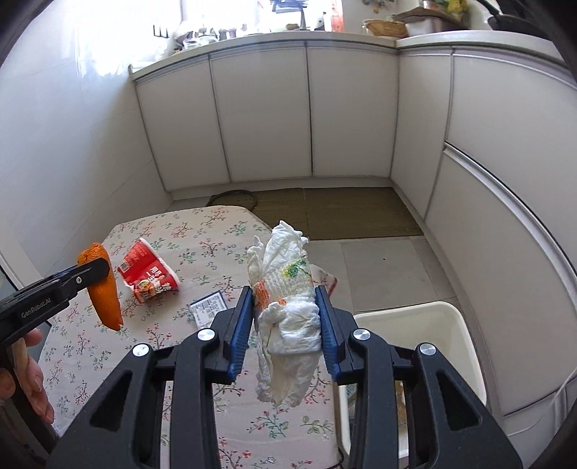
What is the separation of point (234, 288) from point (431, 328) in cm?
36.1

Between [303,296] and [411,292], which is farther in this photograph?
[411,292]

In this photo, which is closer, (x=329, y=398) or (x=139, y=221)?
(x=329, y=398)

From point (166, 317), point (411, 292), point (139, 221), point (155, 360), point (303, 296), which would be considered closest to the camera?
point (155, 360)

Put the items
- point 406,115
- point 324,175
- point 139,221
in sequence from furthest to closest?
point 324,175 → point 406,115 → point 139,221

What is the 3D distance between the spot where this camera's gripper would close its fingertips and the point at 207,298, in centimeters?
24.4

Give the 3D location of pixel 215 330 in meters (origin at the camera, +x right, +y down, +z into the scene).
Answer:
(-0.027, 0.035, 0.078)

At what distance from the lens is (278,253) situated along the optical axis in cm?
12.4

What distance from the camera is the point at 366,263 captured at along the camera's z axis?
725 mm

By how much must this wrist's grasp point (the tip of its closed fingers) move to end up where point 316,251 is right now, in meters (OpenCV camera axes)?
(0.111, 0.009, 0.658)

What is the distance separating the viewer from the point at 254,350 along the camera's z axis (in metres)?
0.279

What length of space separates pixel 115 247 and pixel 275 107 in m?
0.795

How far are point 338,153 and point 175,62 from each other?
0.868 m

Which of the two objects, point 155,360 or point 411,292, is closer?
point 155,360

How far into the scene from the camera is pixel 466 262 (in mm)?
473

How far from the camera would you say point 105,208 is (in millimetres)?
653

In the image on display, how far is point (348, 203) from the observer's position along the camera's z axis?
0.999m

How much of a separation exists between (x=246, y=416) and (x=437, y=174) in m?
0.812

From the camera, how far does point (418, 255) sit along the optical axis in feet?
2.361

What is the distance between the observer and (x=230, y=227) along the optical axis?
0.492m

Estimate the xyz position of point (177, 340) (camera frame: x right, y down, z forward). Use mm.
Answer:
(-166, 158, 292)

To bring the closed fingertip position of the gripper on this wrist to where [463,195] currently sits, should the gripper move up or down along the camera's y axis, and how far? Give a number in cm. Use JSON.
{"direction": "up", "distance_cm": 16.1}

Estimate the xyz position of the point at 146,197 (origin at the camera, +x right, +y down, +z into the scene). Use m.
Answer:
(-0.683, -0.206, 0.933)

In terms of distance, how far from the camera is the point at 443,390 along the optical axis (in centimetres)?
4.5

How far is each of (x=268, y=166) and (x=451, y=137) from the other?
79.0cm

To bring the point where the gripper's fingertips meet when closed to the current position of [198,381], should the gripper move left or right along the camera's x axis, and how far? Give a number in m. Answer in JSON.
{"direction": "left", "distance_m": 0.027}

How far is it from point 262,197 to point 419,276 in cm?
79.4
